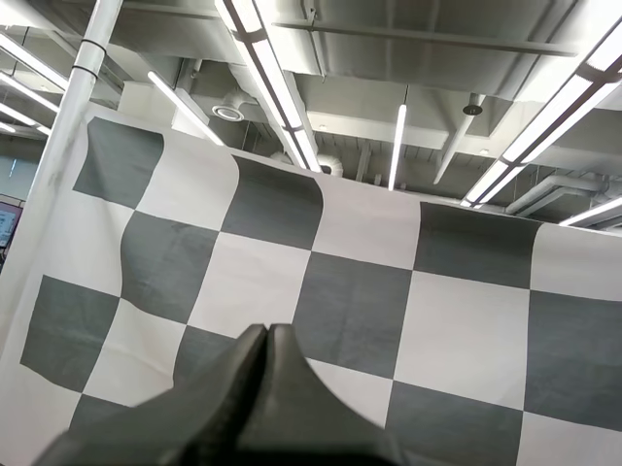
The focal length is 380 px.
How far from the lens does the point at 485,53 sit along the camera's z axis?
2.428m

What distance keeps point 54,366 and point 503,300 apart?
2.285ft

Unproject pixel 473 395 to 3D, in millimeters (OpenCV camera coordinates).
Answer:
(202, 200, 470)

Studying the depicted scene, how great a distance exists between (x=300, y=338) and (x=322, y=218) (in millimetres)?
183

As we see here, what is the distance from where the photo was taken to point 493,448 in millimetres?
452

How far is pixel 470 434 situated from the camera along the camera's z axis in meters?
0.460

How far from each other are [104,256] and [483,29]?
2560mm

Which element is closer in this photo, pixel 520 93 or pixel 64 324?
pixel 64 324

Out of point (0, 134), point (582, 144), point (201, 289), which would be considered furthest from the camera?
point (0, 134)

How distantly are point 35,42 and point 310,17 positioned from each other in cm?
318.2

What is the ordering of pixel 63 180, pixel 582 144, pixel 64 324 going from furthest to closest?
pixel 582 144
pixel 63 180
pixel 64 324

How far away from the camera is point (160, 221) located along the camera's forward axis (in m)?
0.627

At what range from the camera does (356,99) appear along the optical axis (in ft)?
11.702

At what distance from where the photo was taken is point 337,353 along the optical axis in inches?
20.55

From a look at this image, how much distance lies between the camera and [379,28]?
252.8 cm

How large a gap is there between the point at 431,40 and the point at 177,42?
1.904m

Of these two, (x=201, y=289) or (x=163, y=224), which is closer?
(x=201, y=289)

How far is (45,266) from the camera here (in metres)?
0.651

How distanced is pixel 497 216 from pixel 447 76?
2.584 meters

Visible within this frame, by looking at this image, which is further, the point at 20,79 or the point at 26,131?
the point at 26,131

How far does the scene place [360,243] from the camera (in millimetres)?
567

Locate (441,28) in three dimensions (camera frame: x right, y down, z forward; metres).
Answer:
(0.824, -1.340, 2.396)

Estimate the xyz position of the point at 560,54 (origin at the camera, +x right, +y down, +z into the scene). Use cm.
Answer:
(150.7, -111.4, 227.5)
